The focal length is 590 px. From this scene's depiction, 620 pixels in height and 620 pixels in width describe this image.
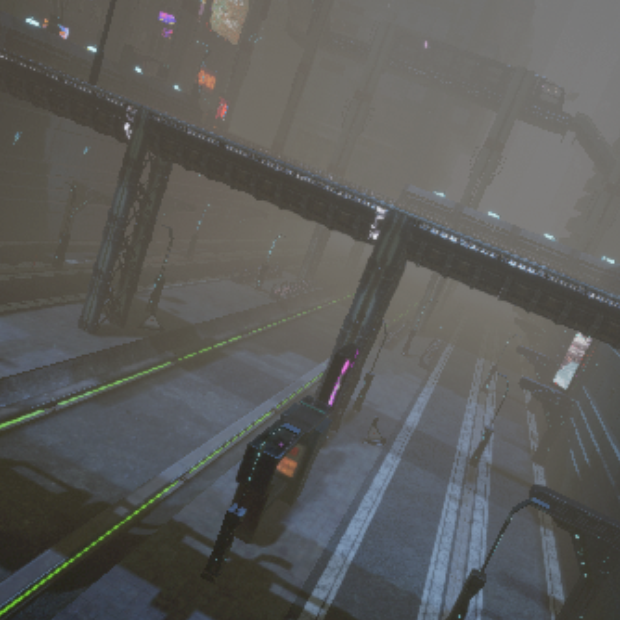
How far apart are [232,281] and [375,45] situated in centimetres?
3483

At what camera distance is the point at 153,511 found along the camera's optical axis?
22.0 meters

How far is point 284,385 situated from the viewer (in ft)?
127

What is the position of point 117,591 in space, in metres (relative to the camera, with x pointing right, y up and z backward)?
(-5.30, -7.86, -16.51)

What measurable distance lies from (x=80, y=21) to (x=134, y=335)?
3614cm

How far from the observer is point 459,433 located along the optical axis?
38.3 m

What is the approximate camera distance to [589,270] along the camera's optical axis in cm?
5557

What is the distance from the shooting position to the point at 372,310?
27.6 meters

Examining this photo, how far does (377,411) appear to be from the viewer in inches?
1453

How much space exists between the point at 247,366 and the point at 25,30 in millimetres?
24862

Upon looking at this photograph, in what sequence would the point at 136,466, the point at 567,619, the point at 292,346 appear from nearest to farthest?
the point at 567,619, the point at 136,466, the point at 292,346

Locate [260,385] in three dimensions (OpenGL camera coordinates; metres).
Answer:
(-2.98, -4.80, -37.21)

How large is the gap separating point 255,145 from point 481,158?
25815 millimetres

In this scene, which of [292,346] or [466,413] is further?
[292,346]

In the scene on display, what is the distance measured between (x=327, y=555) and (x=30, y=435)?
12.7m

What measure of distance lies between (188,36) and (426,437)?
149ft

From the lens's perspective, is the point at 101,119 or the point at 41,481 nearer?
the point at 41,481

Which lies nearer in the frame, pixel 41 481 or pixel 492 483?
pixel 41 481

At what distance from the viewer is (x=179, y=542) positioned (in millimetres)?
19214

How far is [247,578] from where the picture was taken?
61.3 ft

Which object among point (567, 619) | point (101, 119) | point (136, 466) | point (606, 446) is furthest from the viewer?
point (101, 119)

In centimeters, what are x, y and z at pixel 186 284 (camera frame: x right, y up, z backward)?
(-985, 188, -4886)

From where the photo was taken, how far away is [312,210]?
2777cm
